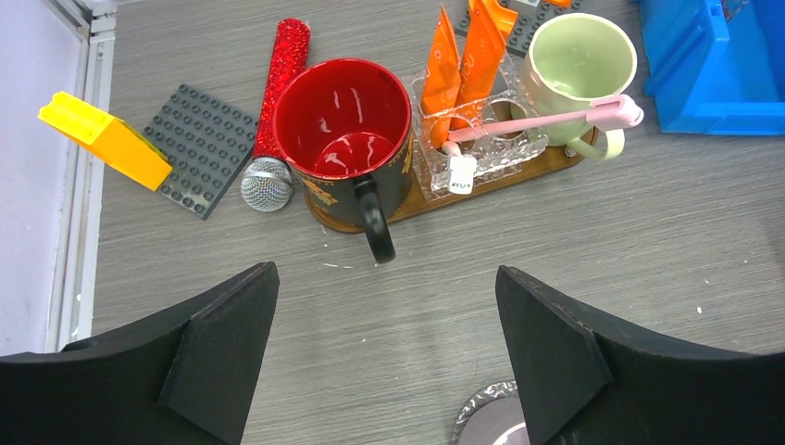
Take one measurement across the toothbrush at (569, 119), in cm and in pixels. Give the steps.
Real span ≈ 14.1 cm
Endpoints: (448, 138), (641, 108)
Apparent span = √((641 − 448)² + (138 − 108)²) = 195 px
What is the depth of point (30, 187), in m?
0.457
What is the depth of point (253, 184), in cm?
38.3
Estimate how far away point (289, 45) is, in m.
0.451
